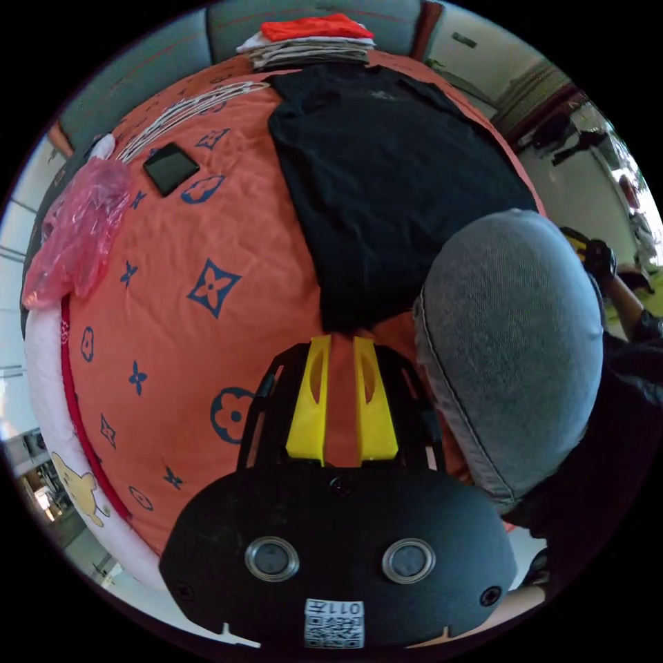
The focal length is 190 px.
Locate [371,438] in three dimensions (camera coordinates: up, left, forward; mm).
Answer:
(-37, -14, 66)

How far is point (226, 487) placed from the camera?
44 millimetres

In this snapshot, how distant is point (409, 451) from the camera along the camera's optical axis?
0.198ft

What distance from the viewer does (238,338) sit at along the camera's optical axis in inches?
9.60

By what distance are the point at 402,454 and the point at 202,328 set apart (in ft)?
0.929

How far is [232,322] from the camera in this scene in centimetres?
24.4

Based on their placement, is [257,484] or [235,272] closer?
[257,484]

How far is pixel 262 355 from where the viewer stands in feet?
0.800

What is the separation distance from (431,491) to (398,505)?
0.011m

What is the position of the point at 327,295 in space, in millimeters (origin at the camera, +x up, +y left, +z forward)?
(58, 10, 261)

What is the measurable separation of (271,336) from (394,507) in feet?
0.773

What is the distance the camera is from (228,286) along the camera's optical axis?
246 millimetres

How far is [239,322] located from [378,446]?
240 mm

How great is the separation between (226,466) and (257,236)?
1.130 ft

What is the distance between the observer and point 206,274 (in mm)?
243

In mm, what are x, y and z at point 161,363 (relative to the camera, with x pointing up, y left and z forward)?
(-38, 265, 224)

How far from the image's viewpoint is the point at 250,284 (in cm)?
25.0

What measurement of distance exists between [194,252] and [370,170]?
0.340m

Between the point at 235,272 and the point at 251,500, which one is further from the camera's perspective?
the point at 235,272

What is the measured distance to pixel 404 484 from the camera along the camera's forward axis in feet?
0.149
